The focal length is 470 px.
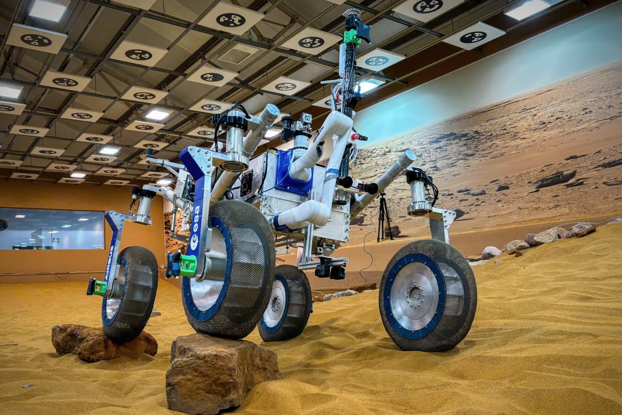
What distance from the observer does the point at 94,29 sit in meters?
7.52

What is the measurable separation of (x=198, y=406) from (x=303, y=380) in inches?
27.0

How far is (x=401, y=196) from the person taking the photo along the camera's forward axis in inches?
348

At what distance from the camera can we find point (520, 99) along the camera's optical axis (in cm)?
713

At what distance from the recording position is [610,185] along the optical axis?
5882 millimetres

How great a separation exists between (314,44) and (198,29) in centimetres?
173

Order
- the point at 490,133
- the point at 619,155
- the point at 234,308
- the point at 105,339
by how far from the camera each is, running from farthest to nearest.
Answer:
the point at 490,133
the point at 619,155
the point at 105,339
the point at 234,308

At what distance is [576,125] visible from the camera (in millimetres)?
6416

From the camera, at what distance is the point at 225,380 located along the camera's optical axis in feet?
6.35

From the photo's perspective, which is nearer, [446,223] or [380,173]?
[446,223]

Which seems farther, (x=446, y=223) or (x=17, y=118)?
(x=17, y=118)

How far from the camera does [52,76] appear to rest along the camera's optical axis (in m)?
7.56

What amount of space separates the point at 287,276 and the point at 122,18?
5.37 m

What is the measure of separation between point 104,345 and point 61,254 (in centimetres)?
1380

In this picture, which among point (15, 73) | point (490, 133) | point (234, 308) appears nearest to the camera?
point (234, 308)

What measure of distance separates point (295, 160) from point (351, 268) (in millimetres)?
5895

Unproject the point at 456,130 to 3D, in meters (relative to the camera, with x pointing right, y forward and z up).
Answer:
(2.50, 7.97, 1.33)

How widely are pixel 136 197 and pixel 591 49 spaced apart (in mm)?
6233

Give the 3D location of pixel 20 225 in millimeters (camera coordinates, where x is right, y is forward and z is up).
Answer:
(-9463, 15247, -597)

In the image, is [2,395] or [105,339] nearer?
[2,395]

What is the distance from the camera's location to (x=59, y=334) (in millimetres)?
3610

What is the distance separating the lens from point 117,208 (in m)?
16.5

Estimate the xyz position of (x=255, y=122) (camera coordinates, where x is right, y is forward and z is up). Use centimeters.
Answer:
(-37, 307, 56)
